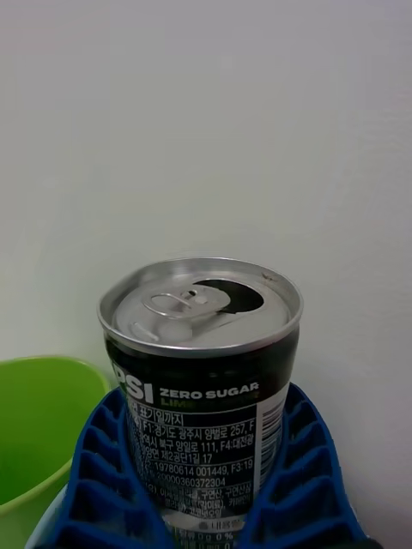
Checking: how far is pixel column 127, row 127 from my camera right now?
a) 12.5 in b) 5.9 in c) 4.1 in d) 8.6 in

d

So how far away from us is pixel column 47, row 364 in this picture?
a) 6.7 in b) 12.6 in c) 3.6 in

b

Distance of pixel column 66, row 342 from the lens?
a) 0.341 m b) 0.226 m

a

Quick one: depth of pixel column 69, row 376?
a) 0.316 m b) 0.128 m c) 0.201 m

a

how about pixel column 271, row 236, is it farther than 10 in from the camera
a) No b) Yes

a

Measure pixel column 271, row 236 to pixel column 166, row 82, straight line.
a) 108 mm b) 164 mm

a

